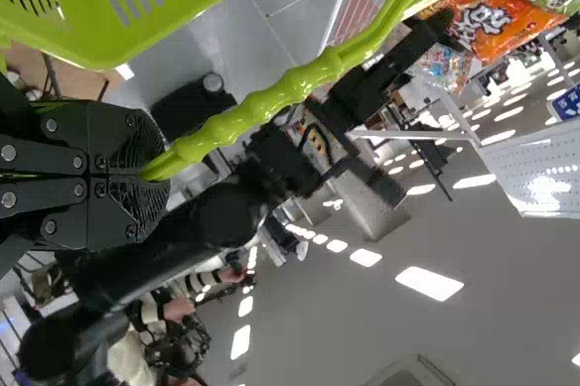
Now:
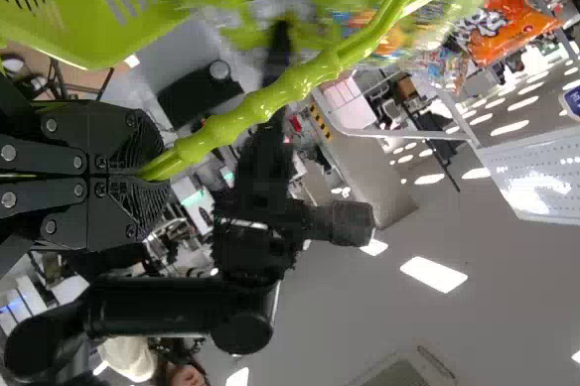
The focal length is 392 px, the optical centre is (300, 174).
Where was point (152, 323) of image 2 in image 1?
moved
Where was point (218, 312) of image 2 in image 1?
moved
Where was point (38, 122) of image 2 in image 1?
on the gripper
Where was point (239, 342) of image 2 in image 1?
moved
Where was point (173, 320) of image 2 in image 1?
moved
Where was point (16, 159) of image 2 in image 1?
on the gripper
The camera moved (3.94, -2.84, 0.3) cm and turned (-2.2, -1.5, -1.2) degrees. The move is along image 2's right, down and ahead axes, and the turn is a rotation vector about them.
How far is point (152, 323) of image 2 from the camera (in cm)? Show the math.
Same point in image 1: it moved, so can't triangulate
Depth by eye ≈ 47.0 cm
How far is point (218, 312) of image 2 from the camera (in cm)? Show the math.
Same point in image 1: it moved, so can't triangulate
Depth by eye ≈ 45.1 cm
